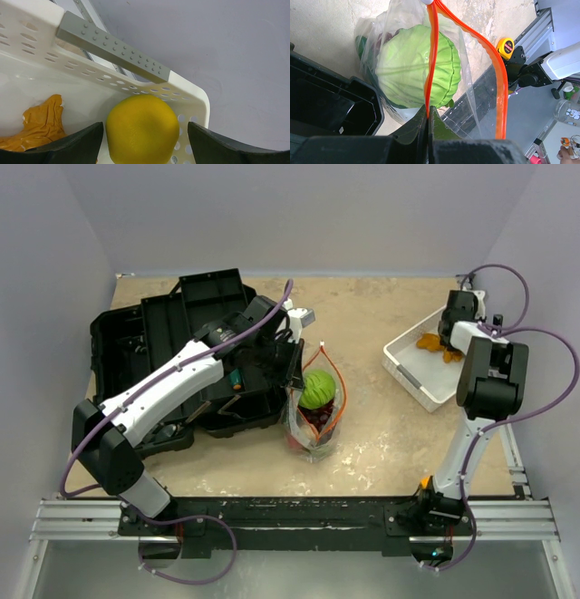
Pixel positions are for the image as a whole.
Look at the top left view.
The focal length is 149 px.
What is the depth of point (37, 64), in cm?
12.5
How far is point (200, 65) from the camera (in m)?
0.16
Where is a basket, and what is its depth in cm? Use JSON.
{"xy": [102, 76], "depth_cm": 13.4}
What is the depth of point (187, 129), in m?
0.16
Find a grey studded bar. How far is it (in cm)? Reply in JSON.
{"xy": [112, 48], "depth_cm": 9.1}
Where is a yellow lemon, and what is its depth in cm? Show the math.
Position in the image: (142, 124)
Opposite edges: (105, 129), (179, 129)
Apparent size = 179 − 105 = 74 px
Real size ≈ 6.8 cm
Depth = focal length × real size ÷ apparent size = 149 × 6.8 ÷ 74 = 13.7 cm
